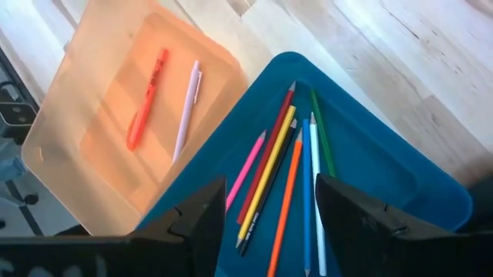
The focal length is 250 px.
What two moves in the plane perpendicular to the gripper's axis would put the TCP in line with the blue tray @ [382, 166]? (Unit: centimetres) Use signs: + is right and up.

[+12.5, -5.6]

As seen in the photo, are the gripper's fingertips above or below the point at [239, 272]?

Above.

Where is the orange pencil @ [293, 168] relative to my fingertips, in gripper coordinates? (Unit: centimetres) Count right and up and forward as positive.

[+4.0, -6.6, +14.3]

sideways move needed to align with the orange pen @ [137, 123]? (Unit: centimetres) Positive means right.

-15.5

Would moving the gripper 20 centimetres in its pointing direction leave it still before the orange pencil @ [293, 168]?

No.

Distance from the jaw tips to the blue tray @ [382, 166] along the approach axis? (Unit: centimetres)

12.7

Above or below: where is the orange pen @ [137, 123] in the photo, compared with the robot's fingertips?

Above.

